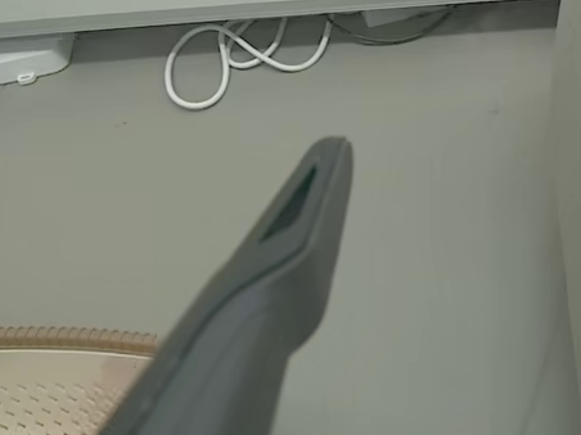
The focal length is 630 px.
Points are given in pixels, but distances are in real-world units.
**How long would a straight line from the spot at pixel (485, 148) to the spot at pixel (131, 264) be?**
Just about 34.9 centimetres.

**How far is the spot at pixel (441, 126) from me, looking through this camera?**
Close to 65.7 centimetres.

**I'd like the distance from the camera to the spot at pixel (26, 34).**
Estimated at 82.8 centimetres.

**What distance is the spot at pixel (485, 148) from the camera at?**
62.4 centimetres, roughly.

